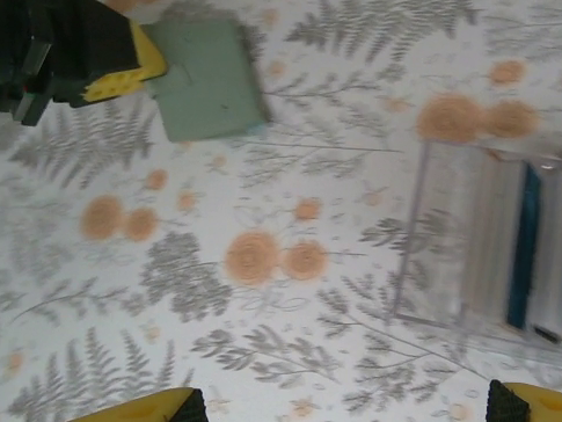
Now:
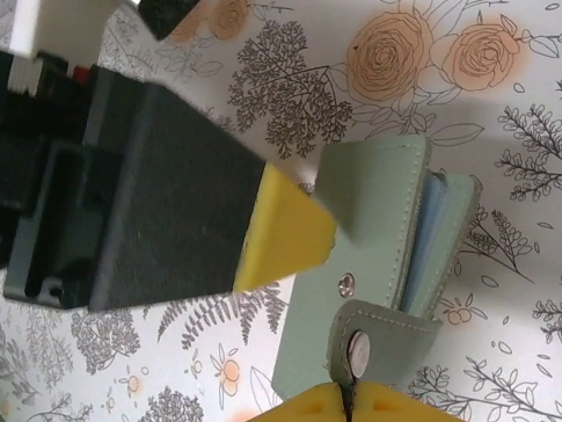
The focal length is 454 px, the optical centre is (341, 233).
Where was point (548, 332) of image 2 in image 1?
[351, 410]
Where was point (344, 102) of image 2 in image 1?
[226, 285]
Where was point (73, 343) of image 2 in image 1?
out of view
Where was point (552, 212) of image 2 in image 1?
[346, 344]
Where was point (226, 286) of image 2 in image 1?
moved
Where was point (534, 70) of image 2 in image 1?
[331, 269]
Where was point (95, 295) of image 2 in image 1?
moved
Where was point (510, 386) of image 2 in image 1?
out of view
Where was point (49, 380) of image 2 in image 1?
out of view
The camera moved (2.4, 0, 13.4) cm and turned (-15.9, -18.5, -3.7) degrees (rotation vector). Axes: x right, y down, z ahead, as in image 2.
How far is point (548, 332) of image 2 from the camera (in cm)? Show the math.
Same point in image 1: (351, 410)
Lens distortion: small
With the camera's turn undone = (351, 410) rotated by (15.9, 18.5, 3.7) degrees = (491, 286)
Disparity in x = 491 − 548 = -57 px
Pixels from centre = 491 − 341 = 150 px
Depth = (focal length × move right − pixels from centre × move ahead) / disparity = (454 × 2.4 − 150 × 13.4) / (-57) = (1089.6 − 2010) / (-57) = -920.4 / (-57) = 16.1 cm
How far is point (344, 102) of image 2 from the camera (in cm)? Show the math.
Same point in image 1: (226, 285)
Lens distortion: small
With the camera's turn undone = (226, 285) rotated by (15.9, 18.5, 3.7) degrees = (377, 155)
Disparity in y = 155 − 102 = 53 px
Pixels from centre = 155 − 233 = -78 px
Depth = (focal length × move down − pixels from centre × move ahead) / disparity = (454 × 0 − (-78) × 13.4) / 53 = (0 − (-1045.2)) / 53 = 1045.2 / 53 = 19.7 cm
